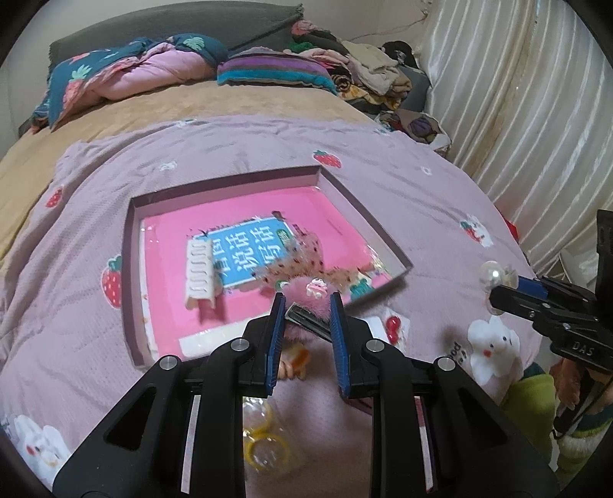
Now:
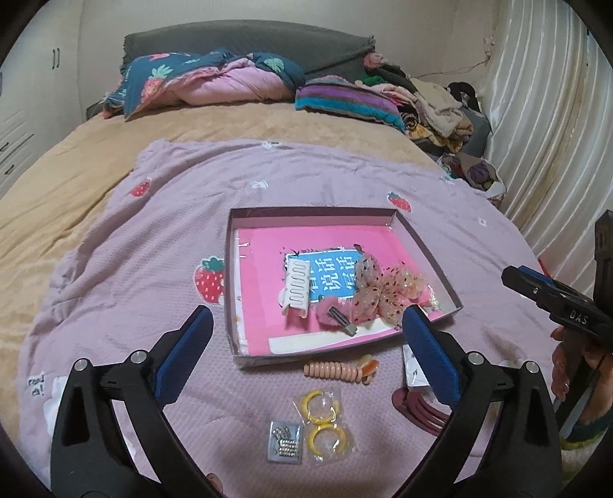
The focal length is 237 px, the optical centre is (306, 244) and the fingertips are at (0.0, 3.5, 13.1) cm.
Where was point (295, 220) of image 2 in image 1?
[203, 196]
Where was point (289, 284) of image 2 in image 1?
[189, 271]
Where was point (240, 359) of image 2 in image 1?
[144, 369]
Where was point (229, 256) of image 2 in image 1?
[130, 251]
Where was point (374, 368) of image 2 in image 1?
[307, 360]
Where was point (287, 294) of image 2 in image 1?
[188, 283]
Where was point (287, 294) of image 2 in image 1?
[187, 283]
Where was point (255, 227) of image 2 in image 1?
[161, 213]
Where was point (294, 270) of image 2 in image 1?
[193, 253]
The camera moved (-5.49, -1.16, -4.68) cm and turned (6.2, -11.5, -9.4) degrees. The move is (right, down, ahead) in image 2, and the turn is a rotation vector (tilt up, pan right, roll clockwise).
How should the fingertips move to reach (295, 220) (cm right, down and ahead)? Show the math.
In image 1: (203, 196)
Lens distortion: too large to triangulate
Depth by eye ≈ 38.7 cm
Right of the camera = (x - centre x) * depth / focal length = (295 - 306) * 38.7 / 237 = -1.8 cm
Down from the camera = (y - centre y) * depth / focal length = (220 - 244) * 38.7 / 237 = -3.9 cm
Offset = (right, down, depth) - fingertips = (-1.8, -3.9, 38.7) - (0.0, 3.5, 13.1) = (-1.8, -7.4, 25.6) cm
Between the fingers? no
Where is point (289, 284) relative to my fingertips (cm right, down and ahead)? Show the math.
In image 1: (189, 271)
Lens distortion: too large to triangulate
Depth by eye ≈ 26.3 cm
Right of the camera = (x - centre x) * depth / focal length = (289 - 306) * 26.3 / 237 = -1.9 cm
Down from the camera = (y - centre y) * depth / focal length = (284 - 244) * 26.3 / 237 = 4.4 cm
Offset = (right, down, depth) - fingertips = (-1.9, 4.4, 26.3) - (0.0, 3.5, 13.1) = (-1.9, 0.9, 13.2) cm
Between the fingers? no
